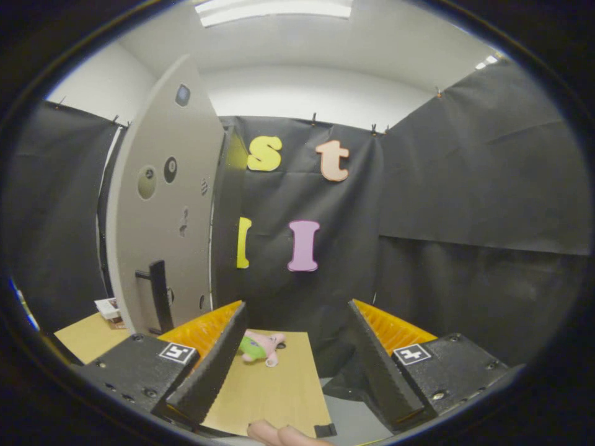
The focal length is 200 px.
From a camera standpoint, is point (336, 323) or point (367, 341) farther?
point (336, 323)

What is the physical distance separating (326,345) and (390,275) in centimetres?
60.9

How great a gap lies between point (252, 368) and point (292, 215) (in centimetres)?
82.2

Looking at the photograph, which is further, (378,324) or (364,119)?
(364,119)

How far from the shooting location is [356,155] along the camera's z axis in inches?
37.91

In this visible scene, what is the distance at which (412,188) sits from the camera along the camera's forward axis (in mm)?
724

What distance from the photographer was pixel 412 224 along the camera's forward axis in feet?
2.359

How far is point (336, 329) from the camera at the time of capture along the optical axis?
3.110ft

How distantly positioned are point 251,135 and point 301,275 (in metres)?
0.896

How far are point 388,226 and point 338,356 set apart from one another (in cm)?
93.5

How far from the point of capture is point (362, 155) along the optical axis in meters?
0.948

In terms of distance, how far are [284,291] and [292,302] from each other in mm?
85

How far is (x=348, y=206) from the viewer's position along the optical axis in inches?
37.94

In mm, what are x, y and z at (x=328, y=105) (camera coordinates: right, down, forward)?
(206, -895, 1093)

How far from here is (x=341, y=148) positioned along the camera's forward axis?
966mm

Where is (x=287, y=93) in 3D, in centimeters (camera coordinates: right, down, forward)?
(-6.4, -104.4, 110.7)

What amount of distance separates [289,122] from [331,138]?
25.6 centimetres

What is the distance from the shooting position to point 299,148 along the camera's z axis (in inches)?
38.30

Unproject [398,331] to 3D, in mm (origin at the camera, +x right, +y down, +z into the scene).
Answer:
(63, 76, 93)

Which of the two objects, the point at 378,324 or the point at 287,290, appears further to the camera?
the point at 287,290

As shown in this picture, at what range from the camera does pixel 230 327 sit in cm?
10.7
